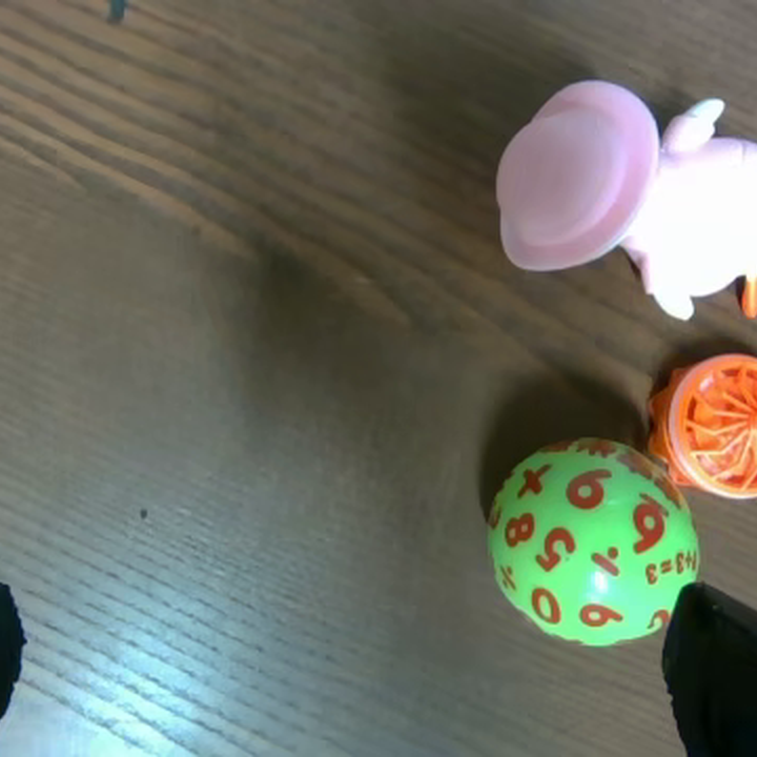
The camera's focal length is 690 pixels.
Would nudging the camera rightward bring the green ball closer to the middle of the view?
yes
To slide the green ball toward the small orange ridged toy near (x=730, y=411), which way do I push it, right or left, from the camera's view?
right
